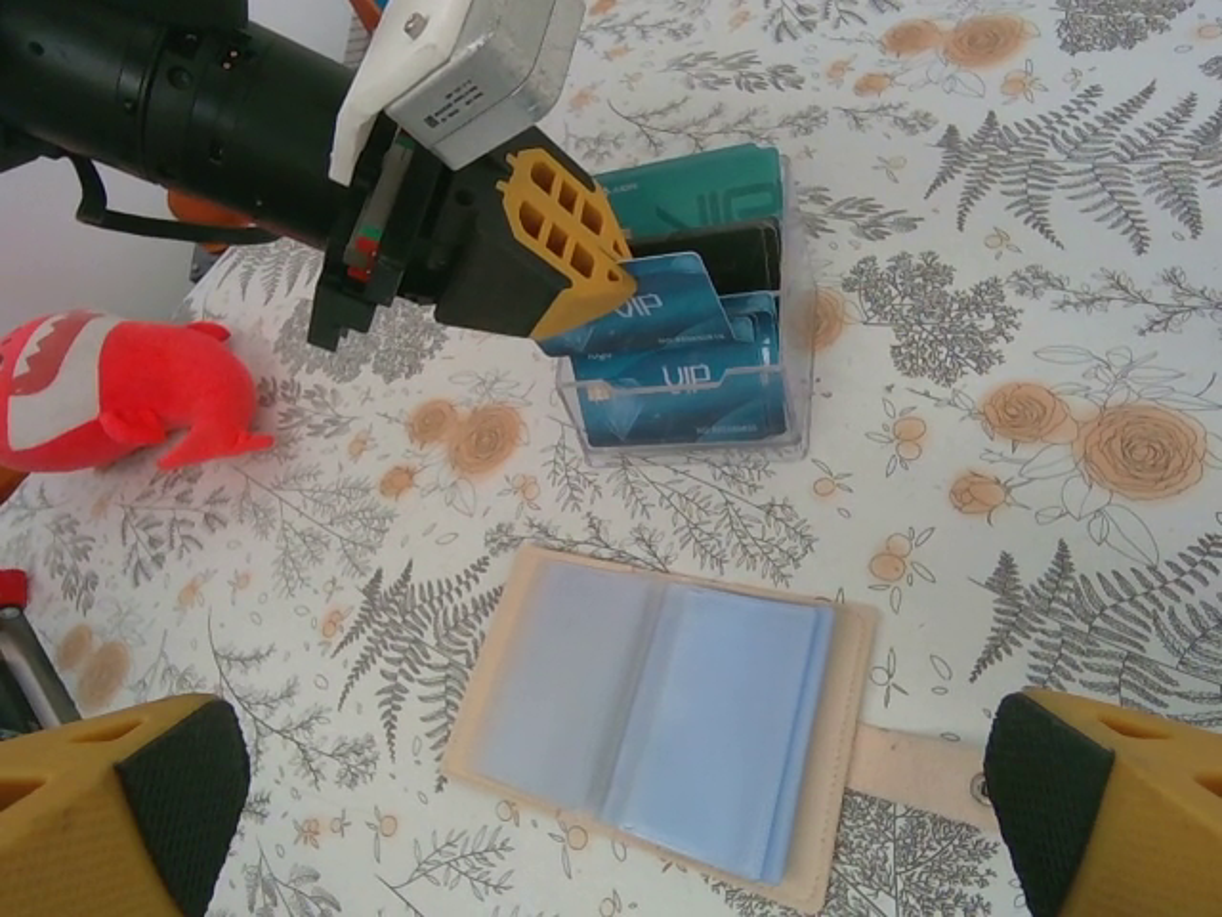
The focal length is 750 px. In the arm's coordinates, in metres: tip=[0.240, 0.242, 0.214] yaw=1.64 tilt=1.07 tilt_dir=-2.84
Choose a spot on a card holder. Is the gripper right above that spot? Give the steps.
Card holder: pixel (659, 717)
Going straight down, the gripper lands at: (851, 851)
Gap right in the image ~ -0.063 m
Gap up in the image ~ 0.047 m
Image right, in the arm's axes = (cos(yaw), sin(yaw)) = (cos(1.64), sin(1.64)) = (-0.069, 0.998)
Image up, in the arm's axes = (-sin(yaw), cos(yaw)) = (-0.998, -0.069)
Move = gap right * image right + gap up * image up = -0.063 * (-0.069, 0.998) + 0.047 * (-0.998, -0.069) = (-0.043, -0.066) m
Target = tip + move = (0.240, 0.242) + (-0.043, -0.066) = (0.197, 0.176) m
Distance to move = sqrt((-0.043)**2 + (-0.066)**2) = 0.079 m
Lined up (within 0.02 m)? 0.079 >= 0.02, so no
